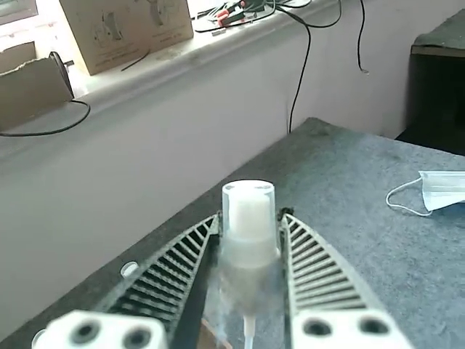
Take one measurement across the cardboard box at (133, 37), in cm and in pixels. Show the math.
Real span ≈ 18.5 cm
Edges: (73, 37), (191, 37)
Span in the image = 191 − 73 = 118 px
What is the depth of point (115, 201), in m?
0.51
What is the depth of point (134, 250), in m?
0.55
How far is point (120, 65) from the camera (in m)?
0.48
